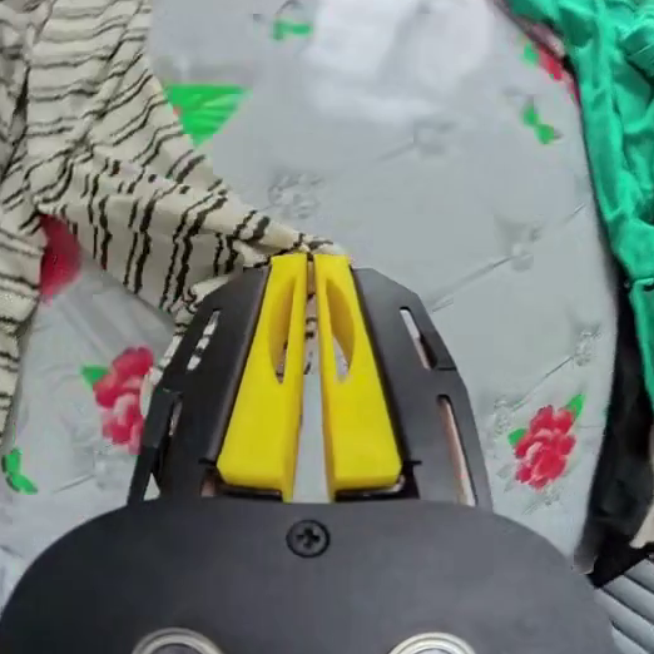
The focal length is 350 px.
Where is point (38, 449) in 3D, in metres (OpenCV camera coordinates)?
(-0.240, 0.116, 0.230)

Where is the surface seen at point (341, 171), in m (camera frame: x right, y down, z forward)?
(0.014, -0.128, 0.271)

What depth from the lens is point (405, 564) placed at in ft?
0.155

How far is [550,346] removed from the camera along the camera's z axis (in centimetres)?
32.3

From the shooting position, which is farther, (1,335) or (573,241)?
(573,241)

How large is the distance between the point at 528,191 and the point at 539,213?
0.085 feet

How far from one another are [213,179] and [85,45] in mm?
197

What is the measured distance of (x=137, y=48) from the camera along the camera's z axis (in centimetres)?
21.5

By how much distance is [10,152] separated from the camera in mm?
202

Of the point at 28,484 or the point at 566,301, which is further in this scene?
the point at 566,301

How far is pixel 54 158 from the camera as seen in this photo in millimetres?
215

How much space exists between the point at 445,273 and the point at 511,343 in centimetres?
9.7

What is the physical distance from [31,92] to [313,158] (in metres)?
0.275

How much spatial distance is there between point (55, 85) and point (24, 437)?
0.317 meters

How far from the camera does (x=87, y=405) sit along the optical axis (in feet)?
0.786

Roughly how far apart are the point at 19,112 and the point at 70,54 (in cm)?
7.3

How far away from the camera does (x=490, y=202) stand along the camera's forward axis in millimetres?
300

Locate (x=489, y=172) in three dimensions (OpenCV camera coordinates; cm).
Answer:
(16.1, -14.3, 29.9)

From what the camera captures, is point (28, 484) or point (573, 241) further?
point (573, 241)

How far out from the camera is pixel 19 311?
0.220 metres

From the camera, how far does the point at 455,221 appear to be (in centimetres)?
29.3
